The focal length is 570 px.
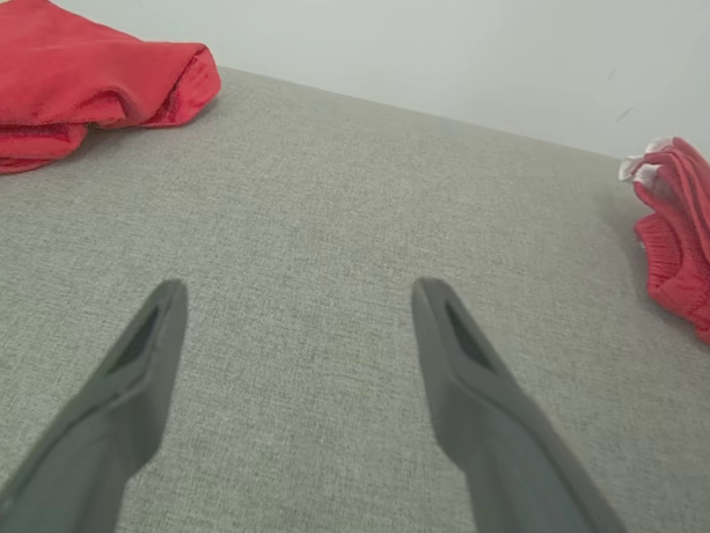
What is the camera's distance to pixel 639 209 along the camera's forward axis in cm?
39.9

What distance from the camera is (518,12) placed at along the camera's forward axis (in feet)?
2.008

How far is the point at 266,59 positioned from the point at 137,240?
45.5 centimetres

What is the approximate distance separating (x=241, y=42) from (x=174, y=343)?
62.2 cm

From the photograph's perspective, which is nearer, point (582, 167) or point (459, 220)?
point (459, 220)

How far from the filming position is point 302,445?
20.1cm

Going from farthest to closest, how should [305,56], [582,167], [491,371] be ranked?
1. [305,56]
2. [582,167]
3. [491,371]

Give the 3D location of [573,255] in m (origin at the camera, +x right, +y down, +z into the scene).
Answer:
(0.122, -0.006, 0.326)

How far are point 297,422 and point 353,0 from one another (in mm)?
535

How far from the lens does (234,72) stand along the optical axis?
1.581 ft

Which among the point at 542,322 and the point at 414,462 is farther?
the point at 542,322

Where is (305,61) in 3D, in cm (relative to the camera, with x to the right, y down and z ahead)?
(-5.8, -23.9, 65.1)

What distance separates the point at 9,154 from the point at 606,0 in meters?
0.589

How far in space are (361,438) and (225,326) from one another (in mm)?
73

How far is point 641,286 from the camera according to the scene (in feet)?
1.033

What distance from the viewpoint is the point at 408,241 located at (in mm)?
300

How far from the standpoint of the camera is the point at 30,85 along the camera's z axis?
27.0 centimetres

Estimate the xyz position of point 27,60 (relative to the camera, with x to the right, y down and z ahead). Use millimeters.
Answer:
(-171, -109, 275)

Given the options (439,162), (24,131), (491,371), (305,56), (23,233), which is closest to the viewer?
(491,371)

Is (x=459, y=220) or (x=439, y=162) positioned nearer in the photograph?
(x=459, y=220)

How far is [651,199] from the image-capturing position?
330mm

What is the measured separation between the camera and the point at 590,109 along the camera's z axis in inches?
26.10

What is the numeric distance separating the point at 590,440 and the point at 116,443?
0.207 m
